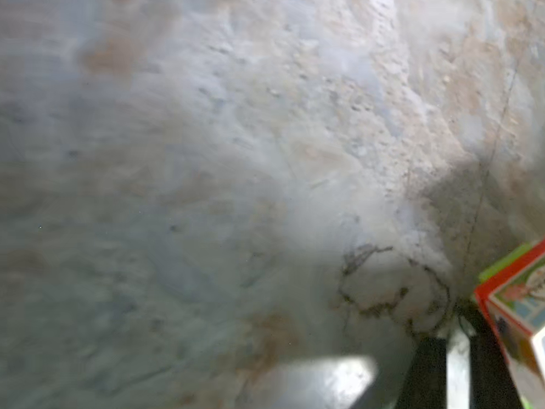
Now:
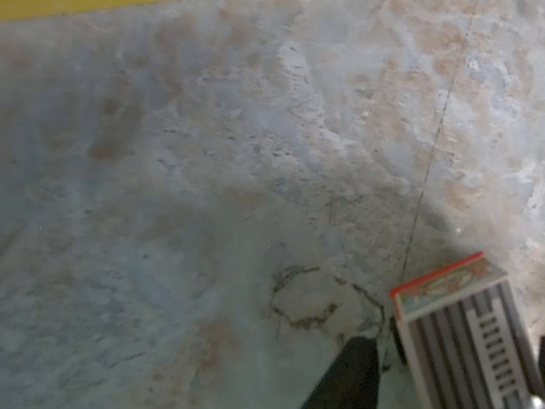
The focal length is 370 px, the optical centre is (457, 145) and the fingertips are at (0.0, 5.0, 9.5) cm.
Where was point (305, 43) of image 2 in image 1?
out of view
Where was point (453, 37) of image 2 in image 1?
[522, 18]
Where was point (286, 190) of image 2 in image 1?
[364, 154]
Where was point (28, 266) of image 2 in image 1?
out of view
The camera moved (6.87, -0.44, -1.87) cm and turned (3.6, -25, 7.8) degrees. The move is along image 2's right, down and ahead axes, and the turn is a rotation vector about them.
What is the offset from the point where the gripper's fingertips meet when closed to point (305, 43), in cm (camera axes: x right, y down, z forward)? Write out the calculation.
Match in image 1: out of view, so can't triangulate
Estimated depth ≈ 11.5 cm
Right of the camera ≈ -4.7 cm
Down from the camera ≈ -3.0 cm
Offset = (right, down, depth) - fingertips = (-4.7, -3.0, 11.5) - (0.0, 5.0, 9.5) = (-4.7, -8.0, 2.0) cm
Would the fingertips close on that exact spot? no
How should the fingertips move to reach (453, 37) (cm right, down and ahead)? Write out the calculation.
Match in image 1: (522, 18)
Lens distortion: small
Corrected for the turn = (522, 18) rotated by (-3.6, 25, -7.8) degrees = (690, 2)
Shift in x = 690 - 453 = 237 px
Pixels from centre = 690 - 457 = 233 px
Depth = (focal length × move right - pixels from centre × move ahead) / shift = (370 × 6.87 - 233 × (-1.87)) / 237 = (2541.9 - (-435.71)) / 237 = 2977.61 / 237 = 12.6 cm
Right of the camera ≈ -0.1 cm
Down from the camera ≈ -3.4 cm
Offset = (right, down, depth) - fingertips = (-0.1, -3.4, 12.6) - (0.0, 5.0, 9.5) = (-0.1, -8.4, 3.1) cm
Would the fingertips close on that exact spot? no
